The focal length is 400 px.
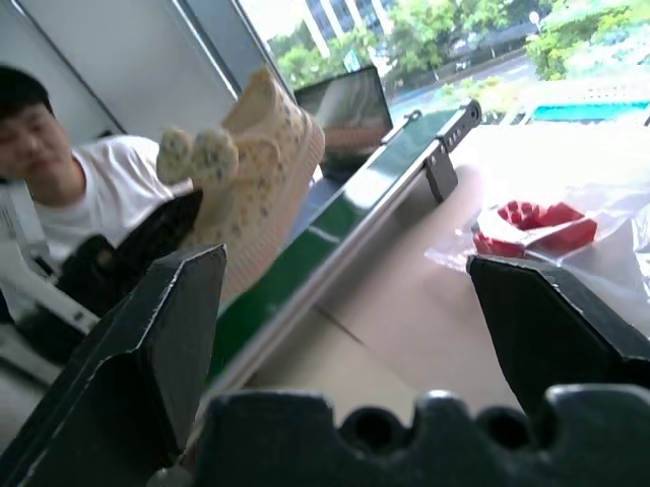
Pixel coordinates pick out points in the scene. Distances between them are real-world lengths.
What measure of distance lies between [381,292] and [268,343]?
13.4cm

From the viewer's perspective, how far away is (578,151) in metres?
0.431

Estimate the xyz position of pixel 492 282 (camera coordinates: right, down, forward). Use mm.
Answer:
(40, 9, 93)

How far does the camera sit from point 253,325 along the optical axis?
39.3cm

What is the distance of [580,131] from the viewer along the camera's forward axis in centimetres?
46.6

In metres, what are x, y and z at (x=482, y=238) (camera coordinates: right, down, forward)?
(0.145, -0.005, 0.360)

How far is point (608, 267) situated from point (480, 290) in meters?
0.256

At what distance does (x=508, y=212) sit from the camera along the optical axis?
37.4 centimetres

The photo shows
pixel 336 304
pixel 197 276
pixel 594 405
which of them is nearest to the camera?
pixel 594 405

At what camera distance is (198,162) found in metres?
0.275

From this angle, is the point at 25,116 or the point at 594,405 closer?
the point at 594,405

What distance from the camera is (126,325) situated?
61mm

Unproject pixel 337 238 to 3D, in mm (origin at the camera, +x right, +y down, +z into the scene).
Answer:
(18, -6, 436)

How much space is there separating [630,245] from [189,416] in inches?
13.22

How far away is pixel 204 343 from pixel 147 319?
0.024 metres

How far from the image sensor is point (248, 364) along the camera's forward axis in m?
0.373

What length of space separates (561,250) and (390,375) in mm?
174

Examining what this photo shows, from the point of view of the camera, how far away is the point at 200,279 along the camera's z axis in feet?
0.270

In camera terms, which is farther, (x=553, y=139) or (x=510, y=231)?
(x=553, y=139)

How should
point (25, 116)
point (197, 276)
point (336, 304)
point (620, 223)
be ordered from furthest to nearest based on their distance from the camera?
1. point (25, 116)
2. point (336, 304)
3. point (620, 223)
4. point (197, 276)

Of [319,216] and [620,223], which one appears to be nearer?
[620,223]

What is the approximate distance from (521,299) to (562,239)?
29.0cm

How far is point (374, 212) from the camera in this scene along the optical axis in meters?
0.444
